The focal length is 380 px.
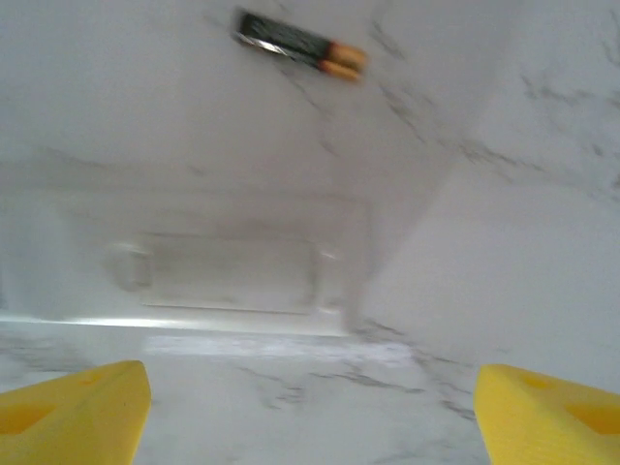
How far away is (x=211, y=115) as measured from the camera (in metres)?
0.134

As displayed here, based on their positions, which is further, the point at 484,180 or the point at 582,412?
the point at 484,180

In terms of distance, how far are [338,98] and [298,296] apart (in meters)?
0.074

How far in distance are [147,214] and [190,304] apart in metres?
0.034

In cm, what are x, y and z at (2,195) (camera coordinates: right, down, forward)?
(-11.6, -1.5, 14.2)

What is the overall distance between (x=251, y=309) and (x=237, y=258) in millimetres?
20

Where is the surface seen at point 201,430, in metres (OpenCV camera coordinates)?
(-0.047, 0.084, 0.164)

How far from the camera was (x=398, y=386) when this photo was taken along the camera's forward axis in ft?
0.515

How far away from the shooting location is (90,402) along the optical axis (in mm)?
71

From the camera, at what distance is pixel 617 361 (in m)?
0.152

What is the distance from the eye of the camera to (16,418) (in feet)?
0.232

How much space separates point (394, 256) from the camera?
0.144 metres

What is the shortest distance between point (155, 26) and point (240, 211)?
0.226 ft

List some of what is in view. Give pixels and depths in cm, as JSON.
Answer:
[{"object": "battery", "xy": [300, 44], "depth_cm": 12.0}]

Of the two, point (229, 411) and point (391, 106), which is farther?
point (229, 411)

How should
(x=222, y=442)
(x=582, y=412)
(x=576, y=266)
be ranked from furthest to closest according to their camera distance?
(x=222, y=442)
(x=576, y=266)
(x=582, y=412)

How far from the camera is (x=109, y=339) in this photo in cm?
15.5

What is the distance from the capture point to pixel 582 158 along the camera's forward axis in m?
0.135
